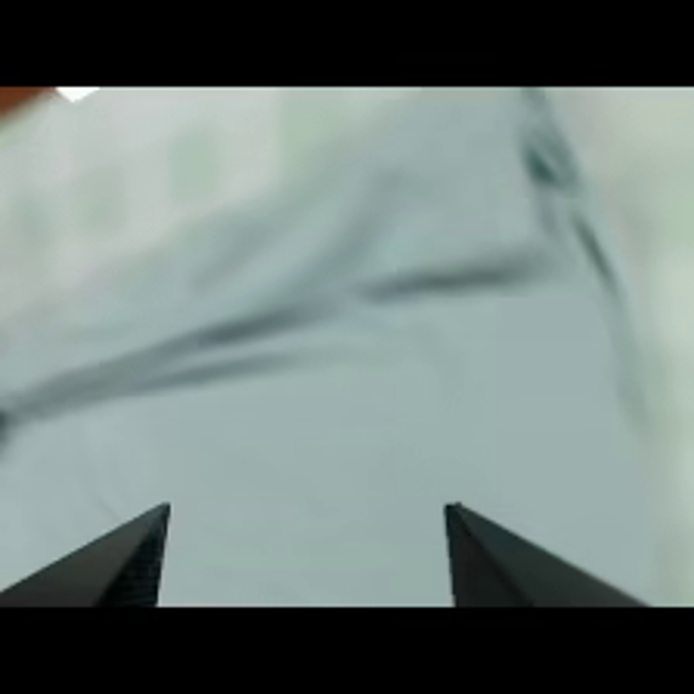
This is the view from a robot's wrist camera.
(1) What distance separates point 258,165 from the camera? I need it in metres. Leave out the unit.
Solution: 0.358
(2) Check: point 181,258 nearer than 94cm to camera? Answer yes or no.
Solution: yes
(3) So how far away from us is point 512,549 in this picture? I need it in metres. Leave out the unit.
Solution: 0.161
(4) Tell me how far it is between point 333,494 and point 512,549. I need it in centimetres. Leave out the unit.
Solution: 21.1
